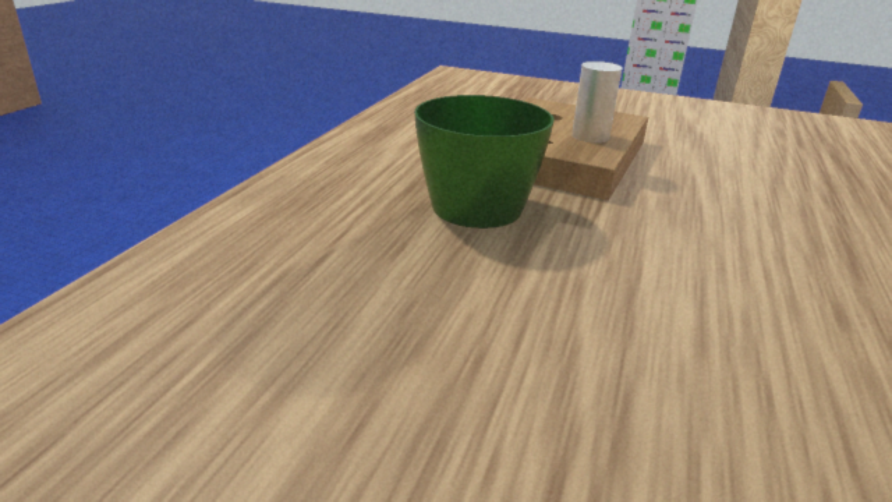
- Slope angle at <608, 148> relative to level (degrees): 2 deg
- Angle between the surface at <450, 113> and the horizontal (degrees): 82 deg
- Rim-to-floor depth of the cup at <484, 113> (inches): 2 inches
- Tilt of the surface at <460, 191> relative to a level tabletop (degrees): 77 deg
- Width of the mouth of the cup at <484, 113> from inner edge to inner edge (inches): 3 inches
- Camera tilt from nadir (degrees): 61 deg
